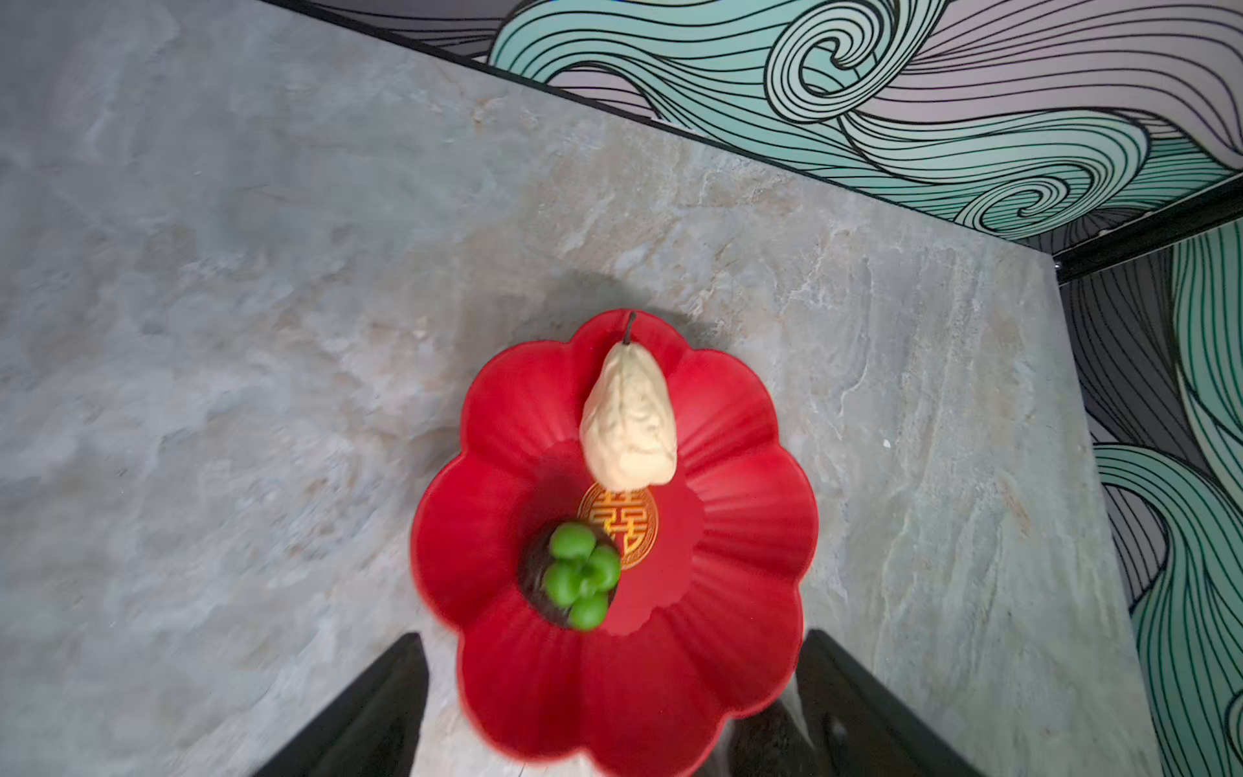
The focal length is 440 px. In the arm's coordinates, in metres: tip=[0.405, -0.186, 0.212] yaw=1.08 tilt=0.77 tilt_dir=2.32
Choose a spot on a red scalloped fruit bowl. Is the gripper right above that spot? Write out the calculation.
Red scalloped fruit bowl: at (628, 691)
Where the gripper would land: (518, 571)
Error right in the picture ≈ 0.070 m
Error up in the picture ≈ -0.068 m
Picture right, in the arm's axes = (cos(yaw), sin(yaw)) = (cos(1.08), sin(1.08)) = (0.471, 0.882)
Picture up, in the arm's axes = (-sin(yaw), cos(yaw)) = (-0.882, 0.471)
Move = error right × picture right + error up × picture up = 0.070 × (0.471, 0.882) + (-0.068) × (-0.882, 0.471) = (0.093, 0.030) m
New position = tip + move = (0.405, -0.186) + (0.093, 0.030) = (0.498, -0.156) m
Length of the move = √(0.093² + 0.030²) = 0.098 m
Lined up (within 0.02 m)? 0.098 ≥ 0.02, so no
